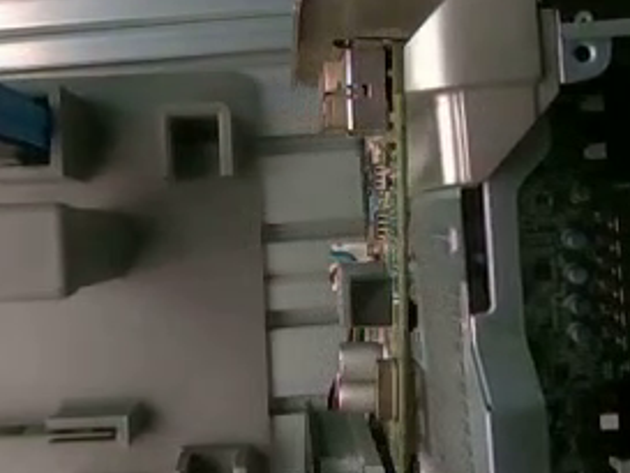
Of the grey holder near (x=8, y=347) and the open case near (x=481, y=139), the shallower in depth is the open case.
Point (x=423, y=294) is at a depth of 352 millimeters.
Looking through the camera, point (x=47, y=338) is about 411 millimeters away.
